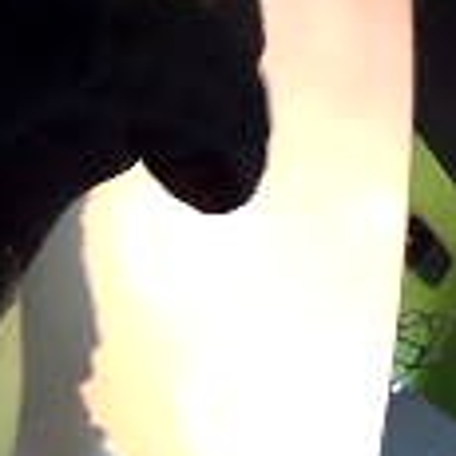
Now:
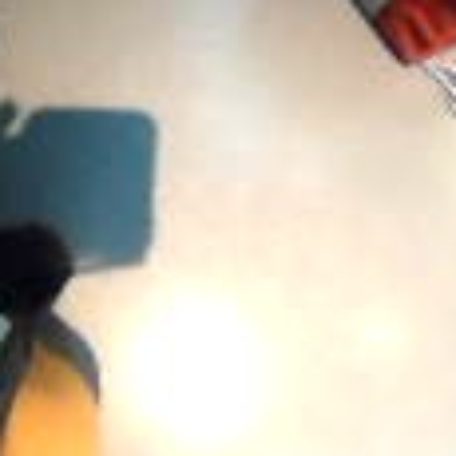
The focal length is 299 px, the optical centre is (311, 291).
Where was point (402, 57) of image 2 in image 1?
out of view
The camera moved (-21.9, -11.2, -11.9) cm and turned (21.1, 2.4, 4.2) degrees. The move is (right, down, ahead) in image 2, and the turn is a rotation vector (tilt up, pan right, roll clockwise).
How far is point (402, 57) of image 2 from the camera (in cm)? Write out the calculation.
Same point in image 1: out of view, so can't triangulate
Estimated depth ≈ 12.5 cm
